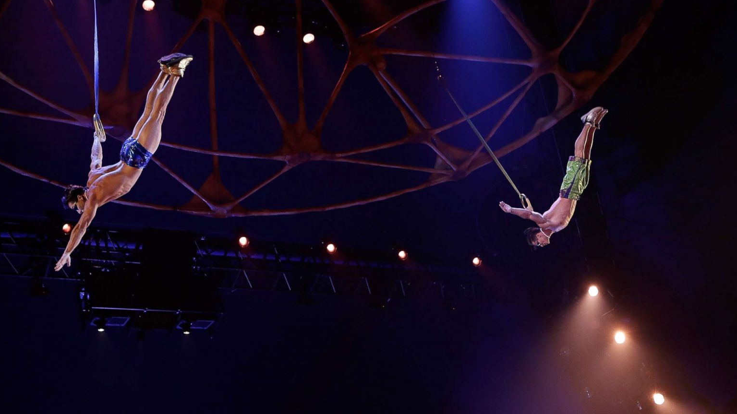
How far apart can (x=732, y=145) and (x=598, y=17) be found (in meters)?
3.41

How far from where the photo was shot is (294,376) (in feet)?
42.8

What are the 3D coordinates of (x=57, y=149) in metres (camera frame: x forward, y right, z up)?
(11.52, -5.39, 1.00)

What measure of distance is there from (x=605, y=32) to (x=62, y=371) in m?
11.6

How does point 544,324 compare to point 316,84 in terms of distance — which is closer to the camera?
point 316,84

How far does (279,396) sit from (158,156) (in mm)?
5100

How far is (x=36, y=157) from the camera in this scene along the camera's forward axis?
11.5 meters

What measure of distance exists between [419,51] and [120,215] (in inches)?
261

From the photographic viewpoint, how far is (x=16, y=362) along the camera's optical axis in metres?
11.2

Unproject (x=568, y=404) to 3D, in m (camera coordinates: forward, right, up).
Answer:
(15.20, 4.56, -4.49)

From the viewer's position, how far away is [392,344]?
14149 mm

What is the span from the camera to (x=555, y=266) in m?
13.6

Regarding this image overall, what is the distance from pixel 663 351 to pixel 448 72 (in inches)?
272

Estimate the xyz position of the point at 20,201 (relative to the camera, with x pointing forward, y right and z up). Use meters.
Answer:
(11.57, -6.07, 0.09)

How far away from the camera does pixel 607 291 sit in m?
12.5

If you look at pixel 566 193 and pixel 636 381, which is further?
pixel 636 381

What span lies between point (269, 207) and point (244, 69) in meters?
2.87

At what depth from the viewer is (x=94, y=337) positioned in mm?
11848

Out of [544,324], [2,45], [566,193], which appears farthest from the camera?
[544,324]

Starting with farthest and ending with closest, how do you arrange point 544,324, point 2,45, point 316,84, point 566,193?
1. point 544,324
2. point 316,84
3. point 2,45
4. point 566,193

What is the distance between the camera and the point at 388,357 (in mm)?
14002

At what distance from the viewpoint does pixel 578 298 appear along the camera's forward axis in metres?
13.5

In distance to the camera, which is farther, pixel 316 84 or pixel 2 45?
pixel 316 84
